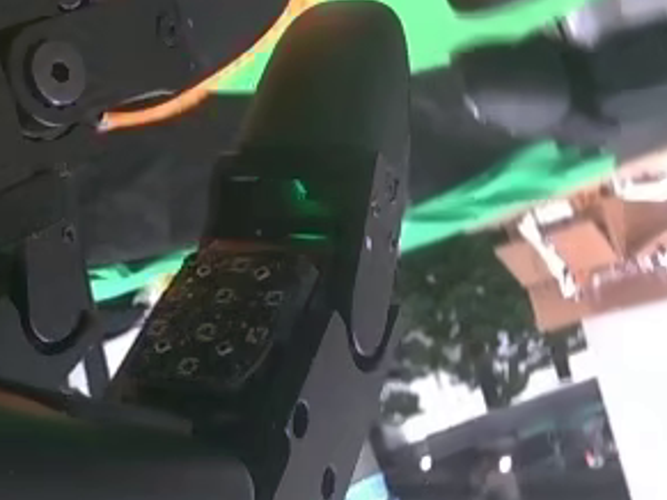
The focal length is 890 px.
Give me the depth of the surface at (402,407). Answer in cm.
459 centimetres.
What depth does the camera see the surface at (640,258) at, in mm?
2261 millimetres.
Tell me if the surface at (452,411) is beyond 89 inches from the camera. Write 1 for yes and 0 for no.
1
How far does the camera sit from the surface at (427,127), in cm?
116 centimetres.
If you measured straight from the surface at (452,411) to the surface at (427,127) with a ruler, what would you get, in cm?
380 centimetres.
